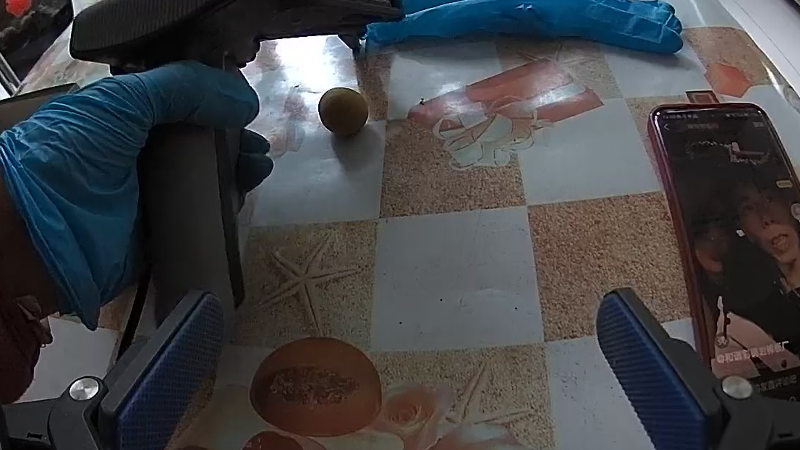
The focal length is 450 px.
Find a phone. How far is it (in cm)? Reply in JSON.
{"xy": [759, 274], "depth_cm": 13.4}
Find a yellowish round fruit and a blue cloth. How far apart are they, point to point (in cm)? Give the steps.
Yellowish round fruit: pixel (341, 108), depth ≈ 23.1 cm
Blue cloth: pixel (474, 0), depth ≈ 26.4 cm
Offset across the image ≈ 10.6 cm
Depth offset = 26.4 − 23.1 = 3.3 cm
Straight-line distance = √(offset across the image² + depth offset²) = √(10.6² + 3.3²) = 11.1 cm
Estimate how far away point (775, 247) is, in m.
0.138
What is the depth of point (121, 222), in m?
0.123
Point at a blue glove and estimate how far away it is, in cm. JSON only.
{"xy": [67, 163], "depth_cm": 10.3}
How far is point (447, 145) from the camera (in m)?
0.221
